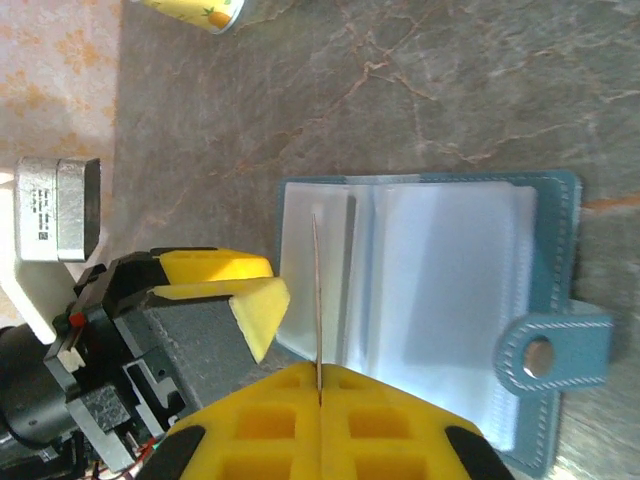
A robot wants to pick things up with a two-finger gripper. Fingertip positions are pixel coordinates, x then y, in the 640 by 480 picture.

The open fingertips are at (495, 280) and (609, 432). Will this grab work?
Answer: Yes

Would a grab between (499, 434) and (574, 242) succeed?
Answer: Yes

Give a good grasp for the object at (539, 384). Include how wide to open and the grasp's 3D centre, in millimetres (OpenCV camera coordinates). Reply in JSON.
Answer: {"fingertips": [[482, 324], [624, 381]], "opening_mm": 41, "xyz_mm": [69, 35, 121]}

